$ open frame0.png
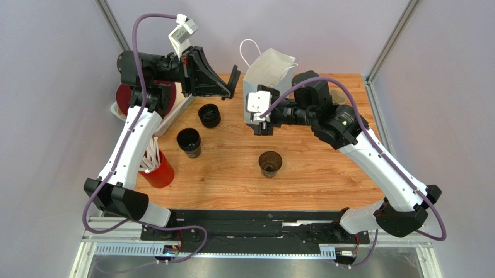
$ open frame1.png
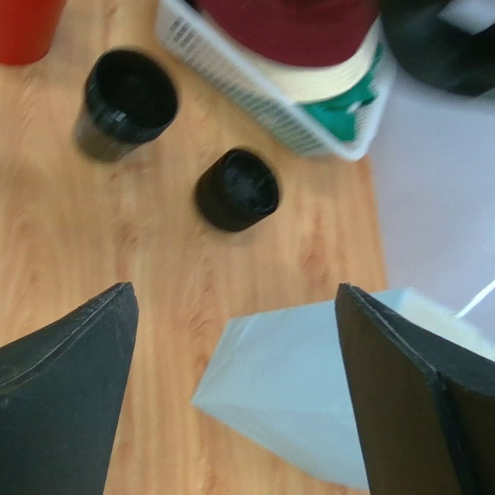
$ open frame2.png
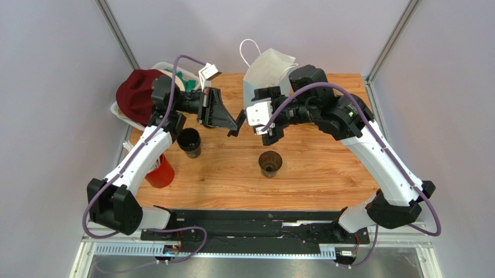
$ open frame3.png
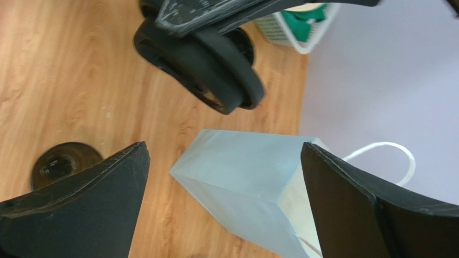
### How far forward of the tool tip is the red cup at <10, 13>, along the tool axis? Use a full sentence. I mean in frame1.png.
The remaining forward travel before the fingers are even with the red cup at <10, 13> is 36cm.

